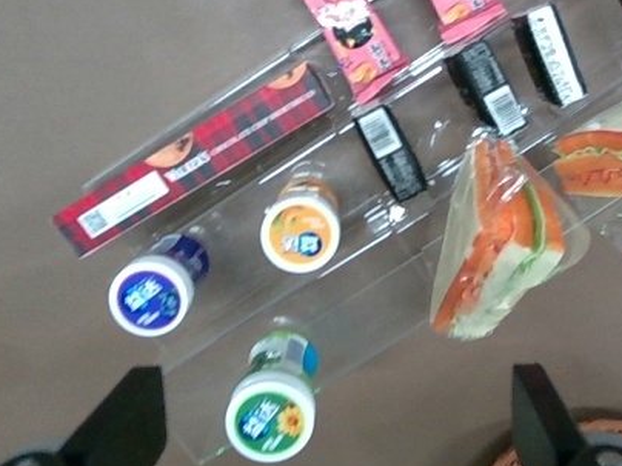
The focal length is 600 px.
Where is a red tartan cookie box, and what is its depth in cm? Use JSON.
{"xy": [279, 108], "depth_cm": 45.7}
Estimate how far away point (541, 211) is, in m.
0.36
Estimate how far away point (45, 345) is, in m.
0.59
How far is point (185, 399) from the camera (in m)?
0.61
